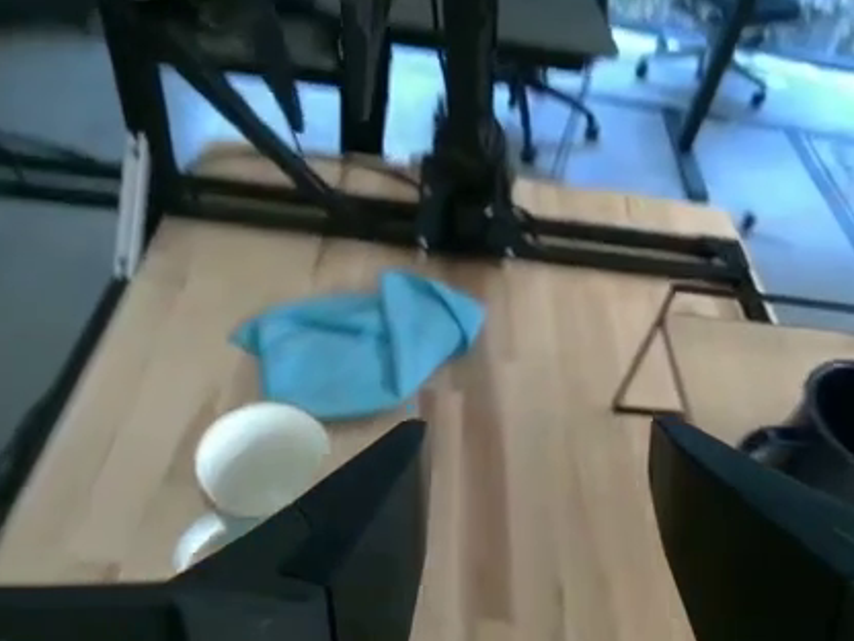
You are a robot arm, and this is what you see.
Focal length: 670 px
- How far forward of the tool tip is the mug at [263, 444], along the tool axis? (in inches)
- Around 13.7 in to go.
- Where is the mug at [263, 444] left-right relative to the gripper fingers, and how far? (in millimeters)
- Roughly 181 mm to the left for the mug at [263, 444].
